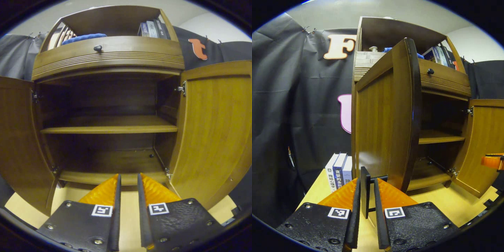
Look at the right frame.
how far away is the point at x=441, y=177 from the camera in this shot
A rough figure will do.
The camera is 52 centimetres from the point at x=441, y=177.
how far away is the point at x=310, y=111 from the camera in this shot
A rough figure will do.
The camera is 63 centimetres from the point at x=310, y=111.
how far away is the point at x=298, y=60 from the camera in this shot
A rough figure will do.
The camera is 44 centimetres from the point at x=298, y=60.
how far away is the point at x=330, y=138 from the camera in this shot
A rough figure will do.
The camera is 73 centimetres from the point at x=330, y=138.
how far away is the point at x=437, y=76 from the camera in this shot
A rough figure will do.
The camera is 36 centimetres from the point at x=437, y=76.
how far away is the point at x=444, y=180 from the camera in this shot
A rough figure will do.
The camera is 49 centimetres from the point at x=444, y=180.
